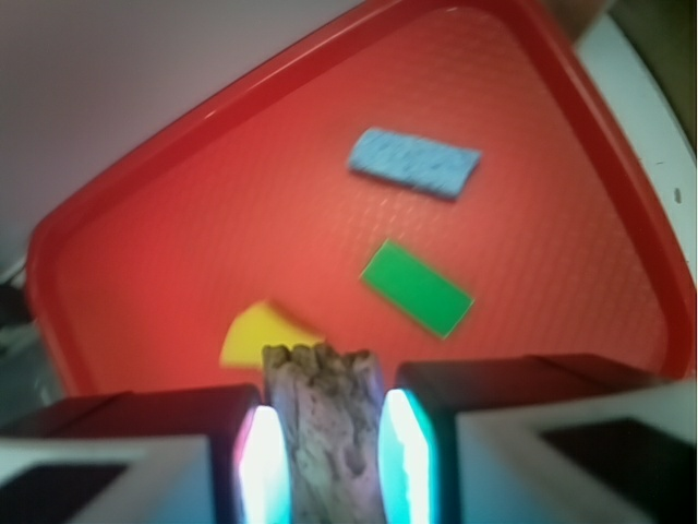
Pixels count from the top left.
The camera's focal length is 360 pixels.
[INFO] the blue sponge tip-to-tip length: 72 millimeters
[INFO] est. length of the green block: 63 millimeters
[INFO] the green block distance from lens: 216 millimeters
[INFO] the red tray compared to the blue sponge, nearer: the blue sponge
